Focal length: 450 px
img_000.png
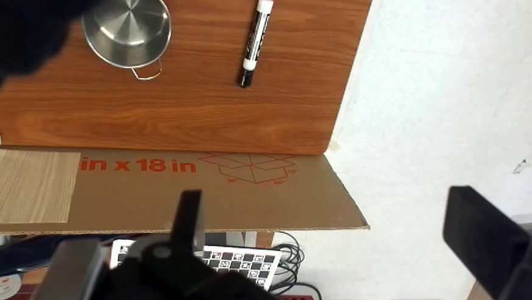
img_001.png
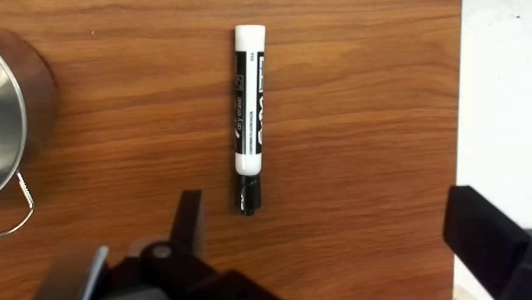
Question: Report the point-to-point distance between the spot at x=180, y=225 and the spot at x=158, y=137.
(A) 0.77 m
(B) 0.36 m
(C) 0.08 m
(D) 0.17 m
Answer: (D)

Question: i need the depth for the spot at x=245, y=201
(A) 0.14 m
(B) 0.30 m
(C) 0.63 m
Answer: (B)

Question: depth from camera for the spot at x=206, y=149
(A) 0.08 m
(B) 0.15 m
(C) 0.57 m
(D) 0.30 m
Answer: (D)

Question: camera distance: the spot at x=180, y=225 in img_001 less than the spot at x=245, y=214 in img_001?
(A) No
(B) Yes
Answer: (B)

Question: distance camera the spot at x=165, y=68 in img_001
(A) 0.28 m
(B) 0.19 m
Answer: (A)

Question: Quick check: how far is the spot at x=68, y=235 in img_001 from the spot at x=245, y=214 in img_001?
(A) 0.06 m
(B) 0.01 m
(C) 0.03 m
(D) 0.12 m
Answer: (D)

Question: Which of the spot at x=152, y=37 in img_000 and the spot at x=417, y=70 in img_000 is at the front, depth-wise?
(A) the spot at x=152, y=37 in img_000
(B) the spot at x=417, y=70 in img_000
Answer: (A)

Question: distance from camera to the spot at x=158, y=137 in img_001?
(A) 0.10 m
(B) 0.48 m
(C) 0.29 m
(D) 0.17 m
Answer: (C)

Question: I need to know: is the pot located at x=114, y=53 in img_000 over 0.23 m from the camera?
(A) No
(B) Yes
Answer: (B)

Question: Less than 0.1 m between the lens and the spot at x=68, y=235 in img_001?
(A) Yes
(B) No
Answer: (B)

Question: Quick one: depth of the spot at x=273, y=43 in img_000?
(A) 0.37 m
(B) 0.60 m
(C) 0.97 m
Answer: (B)

